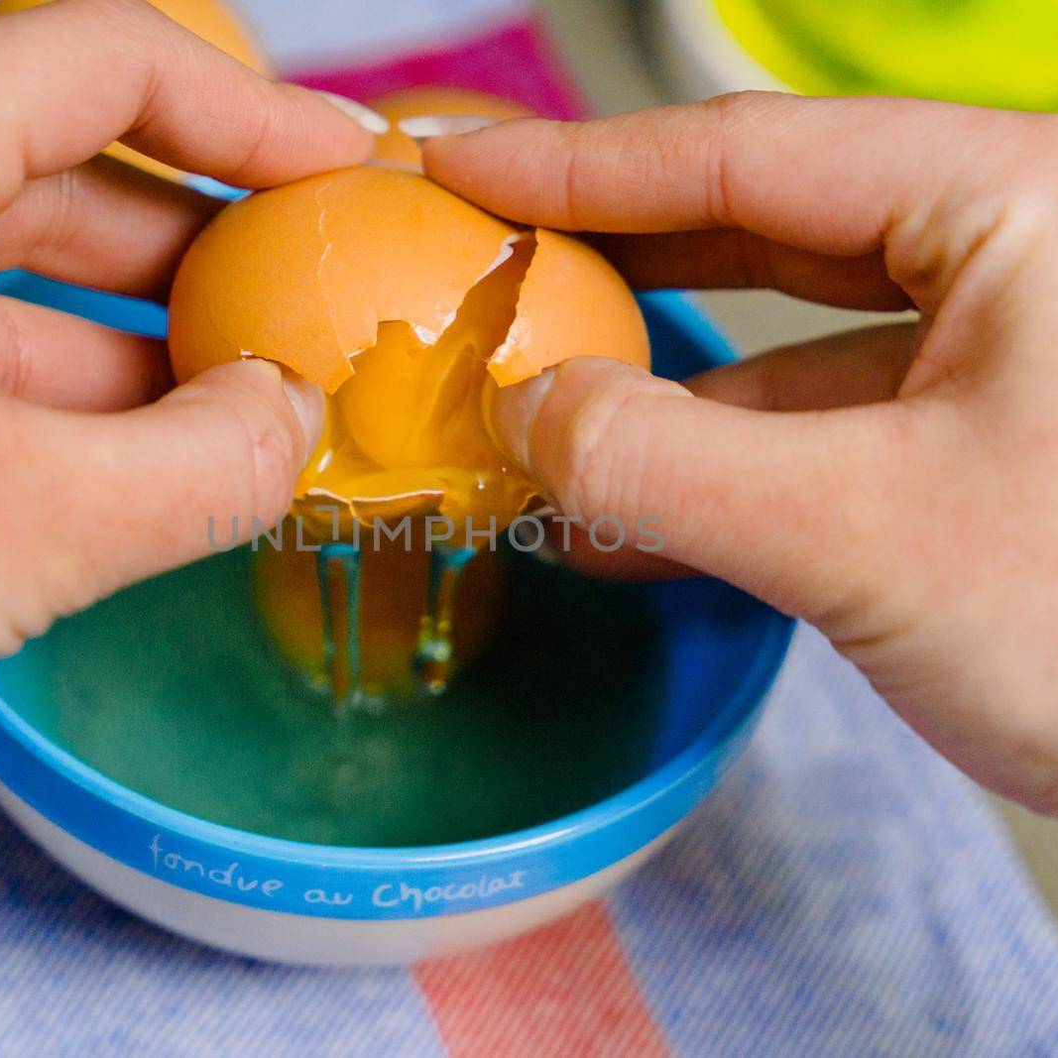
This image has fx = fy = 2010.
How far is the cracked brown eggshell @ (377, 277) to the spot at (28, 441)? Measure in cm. Looks like 5.5 cm.
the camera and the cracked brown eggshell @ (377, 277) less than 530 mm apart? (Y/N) Y
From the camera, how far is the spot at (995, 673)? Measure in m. Close to 0.211 m.
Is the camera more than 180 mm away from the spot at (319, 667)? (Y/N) Y
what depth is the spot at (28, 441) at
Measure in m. About 0.197 m from the camera.
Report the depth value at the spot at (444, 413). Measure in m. 0.253 m.
